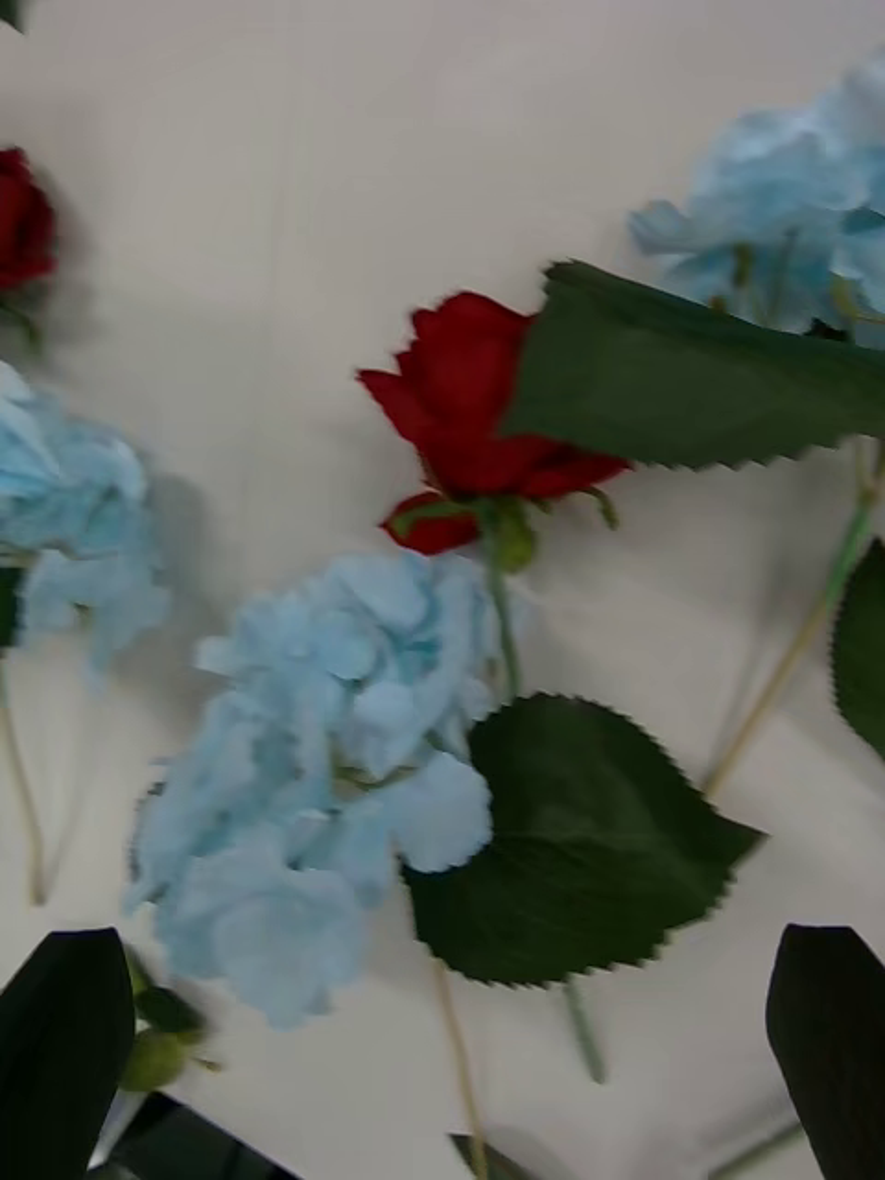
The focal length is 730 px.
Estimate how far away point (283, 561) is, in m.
0.323
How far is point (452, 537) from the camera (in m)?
0.267
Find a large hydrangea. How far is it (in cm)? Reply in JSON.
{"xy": [769, 218], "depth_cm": 21.6}
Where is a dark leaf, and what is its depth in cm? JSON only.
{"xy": [644, 867], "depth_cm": 20.2}
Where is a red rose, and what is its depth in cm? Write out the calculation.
Pixel: (460, 371)
Edge pixels: (423, 310), (505, 494)
Size in the image = √((505 − 423)² + (494 − 310)²) = 201 px
True size ≈ 6.1 cm
Distance = focal length × true size / size in the image = 730 × 6.1 / 201 = 22.2 cm
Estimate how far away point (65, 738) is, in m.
0.398
